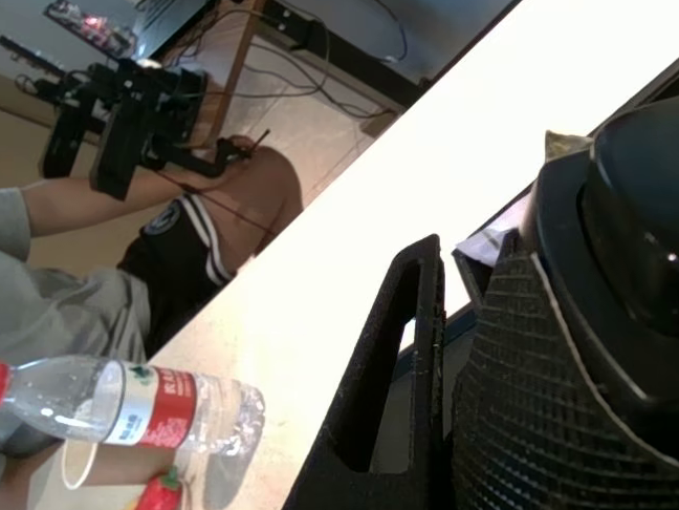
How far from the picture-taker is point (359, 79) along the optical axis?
1.511 m

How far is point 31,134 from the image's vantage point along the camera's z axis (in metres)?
3.017

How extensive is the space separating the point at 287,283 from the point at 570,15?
1.091 ft

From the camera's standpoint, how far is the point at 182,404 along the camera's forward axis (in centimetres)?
55.4

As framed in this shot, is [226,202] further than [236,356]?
Yes

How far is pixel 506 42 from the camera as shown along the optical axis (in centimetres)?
46.0

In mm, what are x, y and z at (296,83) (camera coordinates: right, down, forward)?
(-93, -389, 1609)

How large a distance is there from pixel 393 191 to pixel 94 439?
29.4 cm

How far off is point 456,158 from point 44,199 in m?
1.085

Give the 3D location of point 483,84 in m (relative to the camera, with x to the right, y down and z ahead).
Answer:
(0.100, -0.118, 0.469)

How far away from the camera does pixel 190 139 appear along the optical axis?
1.138 m

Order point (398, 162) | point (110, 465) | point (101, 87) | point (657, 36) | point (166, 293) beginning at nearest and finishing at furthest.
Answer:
point (657, 36), point (398, 162), point (110, 465), point (101, 87), point (166, 293)

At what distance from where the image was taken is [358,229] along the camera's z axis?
553 mm

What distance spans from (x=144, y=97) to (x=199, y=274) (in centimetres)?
41.6

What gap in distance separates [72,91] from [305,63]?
45.4cm

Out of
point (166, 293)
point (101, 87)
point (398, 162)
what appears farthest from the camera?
point (166, 293)

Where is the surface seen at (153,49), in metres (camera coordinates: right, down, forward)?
(-0.338, -0.378, 1.354)

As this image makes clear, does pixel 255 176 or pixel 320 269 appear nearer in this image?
pixel 320 269

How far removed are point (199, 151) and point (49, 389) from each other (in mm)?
740

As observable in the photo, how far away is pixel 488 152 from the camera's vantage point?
448mm

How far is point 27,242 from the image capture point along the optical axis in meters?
1.326

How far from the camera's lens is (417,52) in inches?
76.09
